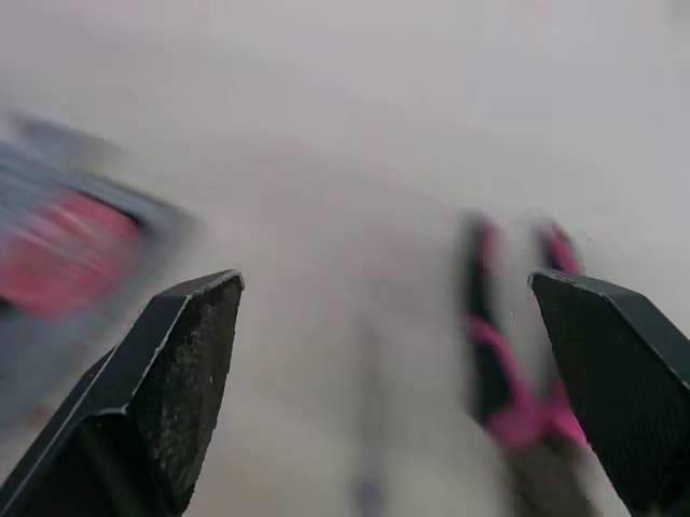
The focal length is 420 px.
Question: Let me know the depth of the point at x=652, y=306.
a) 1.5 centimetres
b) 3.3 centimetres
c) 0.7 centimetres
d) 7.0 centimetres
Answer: d) 7.0 centimetres

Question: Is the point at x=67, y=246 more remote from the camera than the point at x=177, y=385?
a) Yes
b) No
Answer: a) Yes

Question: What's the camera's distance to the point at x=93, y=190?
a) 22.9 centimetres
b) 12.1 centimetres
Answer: a) 22.9 centimetres

